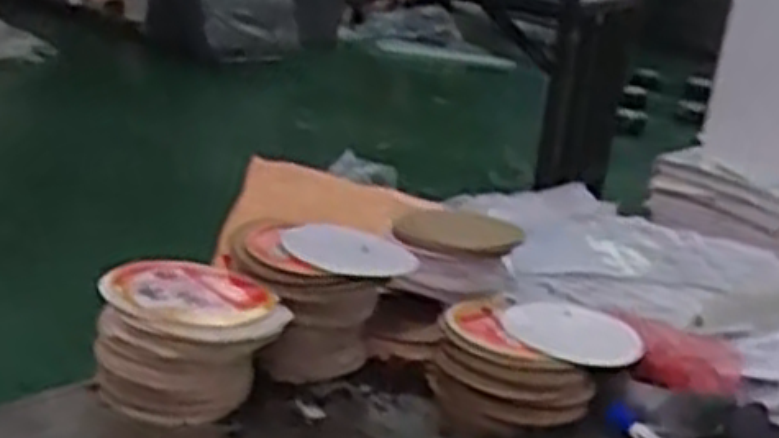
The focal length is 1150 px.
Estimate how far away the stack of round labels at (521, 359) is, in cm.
112.4
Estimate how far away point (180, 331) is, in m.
0.983
